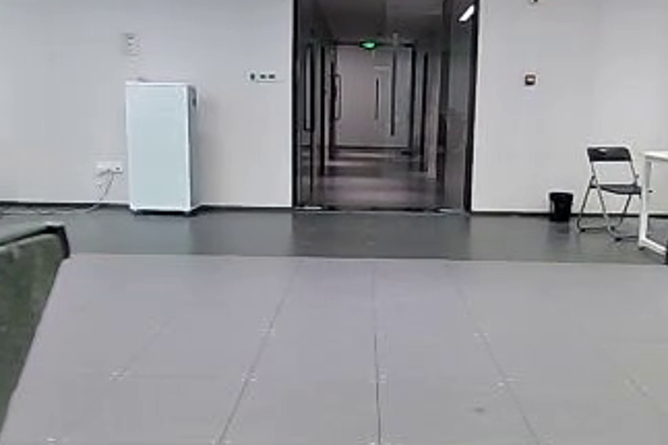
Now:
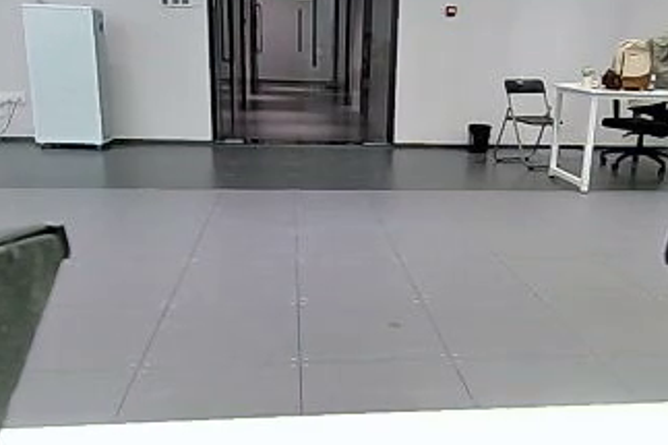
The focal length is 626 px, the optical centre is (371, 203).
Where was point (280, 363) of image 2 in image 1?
out of view
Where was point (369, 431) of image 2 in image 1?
out of view
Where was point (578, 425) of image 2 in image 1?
out of view
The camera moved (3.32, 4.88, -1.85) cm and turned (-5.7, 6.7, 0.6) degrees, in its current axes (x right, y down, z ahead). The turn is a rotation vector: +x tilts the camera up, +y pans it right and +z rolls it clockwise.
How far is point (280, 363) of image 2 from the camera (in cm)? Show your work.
Match in image 1: out of view, so can't triangulate
Depth by eye ≈ 207.9 cm
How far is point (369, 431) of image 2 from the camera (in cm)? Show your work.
Match in image 1: out of view, so can't triangulate
Depth by eye ≈ 41.9 cm
